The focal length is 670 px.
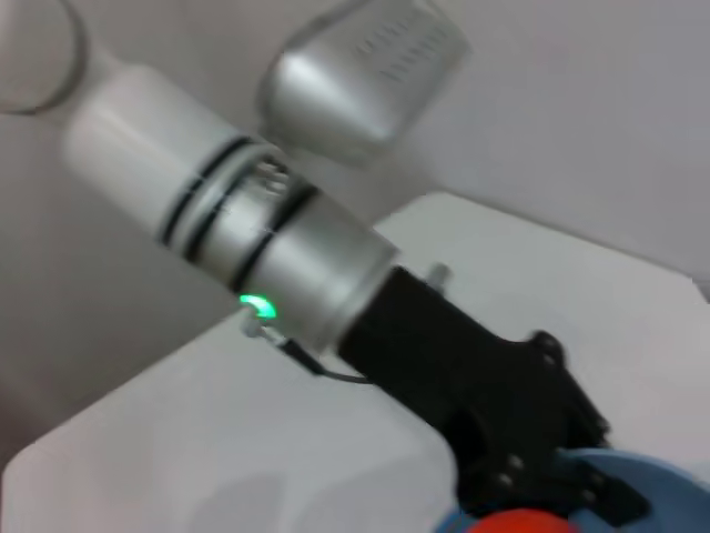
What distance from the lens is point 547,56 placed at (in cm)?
50.7

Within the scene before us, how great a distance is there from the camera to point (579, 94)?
509 millimetres

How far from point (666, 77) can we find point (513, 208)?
0.879 ft

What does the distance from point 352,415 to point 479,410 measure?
301 mm

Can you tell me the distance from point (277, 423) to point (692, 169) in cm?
38.7

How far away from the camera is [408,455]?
1.652ft

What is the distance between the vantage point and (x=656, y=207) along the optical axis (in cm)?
52.8

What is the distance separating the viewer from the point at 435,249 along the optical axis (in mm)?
728

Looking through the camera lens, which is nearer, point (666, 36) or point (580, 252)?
point (666, 36)

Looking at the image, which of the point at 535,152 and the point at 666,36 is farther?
the point at 535,152

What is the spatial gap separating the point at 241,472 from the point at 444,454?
0.180 meters

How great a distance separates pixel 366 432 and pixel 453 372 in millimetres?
280

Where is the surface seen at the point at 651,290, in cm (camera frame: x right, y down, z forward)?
(24.0, 1.8, 56.1)

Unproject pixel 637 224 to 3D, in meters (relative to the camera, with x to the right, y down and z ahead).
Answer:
(0.227, -0.036, 0.559)

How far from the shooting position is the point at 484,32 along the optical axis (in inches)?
21.37

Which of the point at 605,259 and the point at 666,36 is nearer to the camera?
the point at 666,36

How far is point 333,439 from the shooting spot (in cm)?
55.1

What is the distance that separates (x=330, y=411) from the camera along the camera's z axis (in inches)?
22.81

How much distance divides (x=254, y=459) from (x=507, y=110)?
1.215 ft

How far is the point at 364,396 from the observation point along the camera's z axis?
0.577 meters

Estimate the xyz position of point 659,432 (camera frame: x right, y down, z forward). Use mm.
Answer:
(197, 109, 450)
